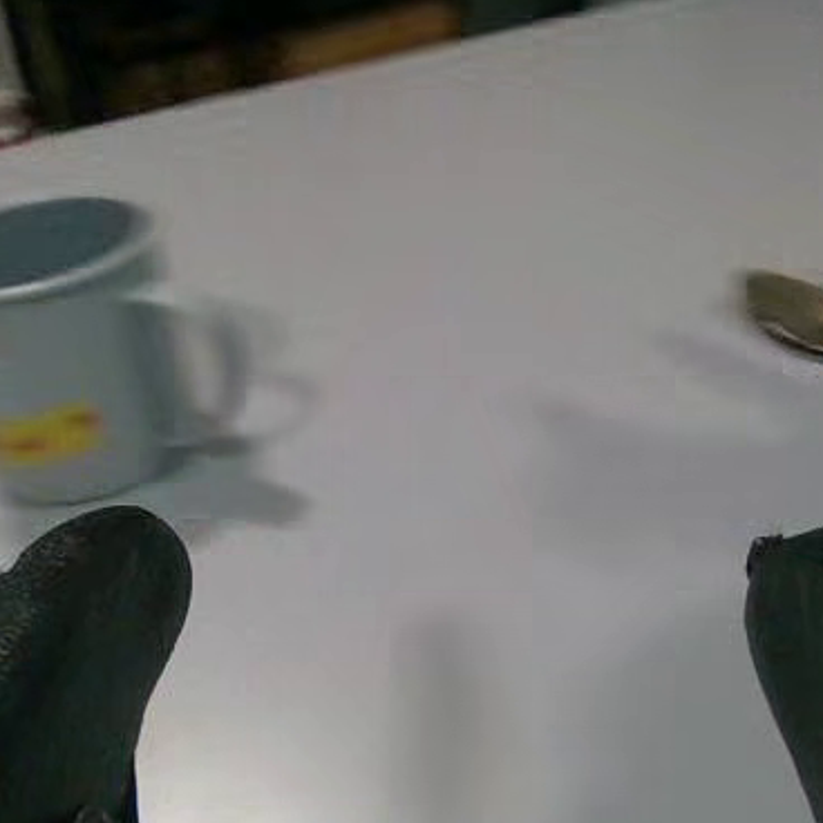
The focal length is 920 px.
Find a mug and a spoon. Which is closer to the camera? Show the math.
Mug: pixel (63, 338), depth ≈ 26.5 cm
Spoon: pixel (808, 316), depth ≈ 34.6 cm
Comparison: 26.5 < 34.6
Closer to the camera: mug
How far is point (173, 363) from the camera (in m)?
0.291
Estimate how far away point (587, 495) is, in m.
0.289
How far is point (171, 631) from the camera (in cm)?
10.1
